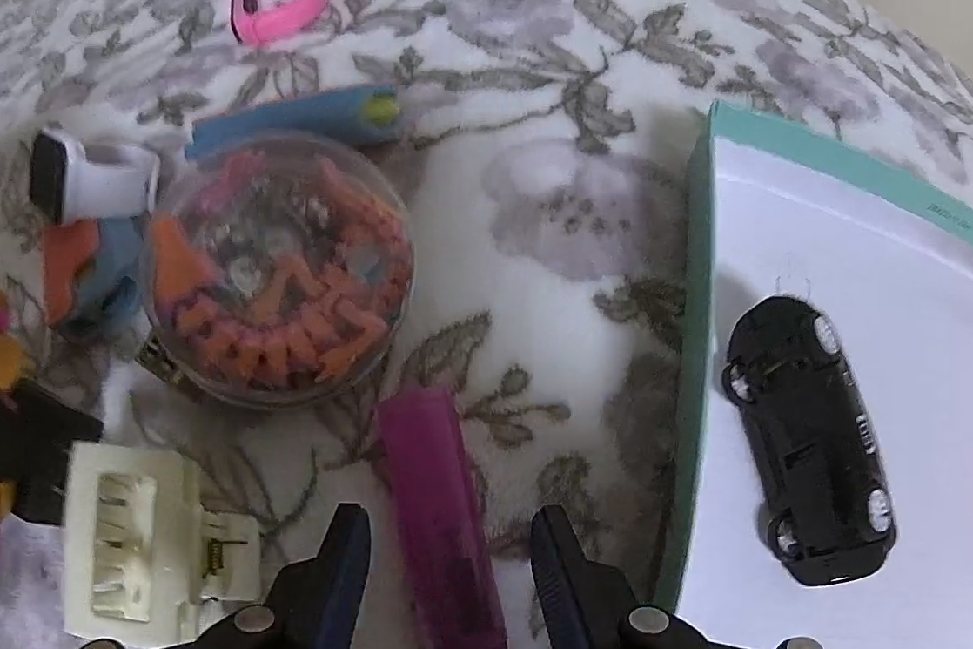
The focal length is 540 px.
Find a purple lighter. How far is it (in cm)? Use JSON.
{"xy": [461, 631], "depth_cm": 11.5}
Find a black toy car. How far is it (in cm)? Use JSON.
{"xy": [790, 382], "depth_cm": 11.4}
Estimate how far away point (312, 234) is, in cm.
12.5
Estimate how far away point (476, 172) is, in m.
0.169
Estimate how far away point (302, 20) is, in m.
0.205
